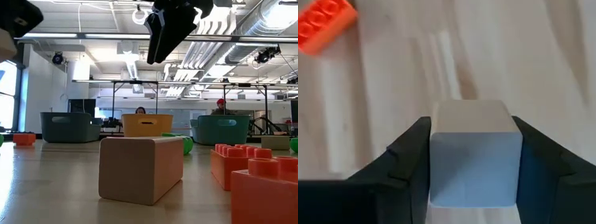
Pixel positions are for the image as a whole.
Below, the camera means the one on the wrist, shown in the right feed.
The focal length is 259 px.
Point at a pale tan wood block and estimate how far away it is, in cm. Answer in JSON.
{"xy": [474, 148], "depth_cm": 8.4}
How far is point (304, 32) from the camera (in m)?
0.246
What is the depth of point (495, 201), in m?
0.089
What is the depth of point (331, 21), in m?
0.241
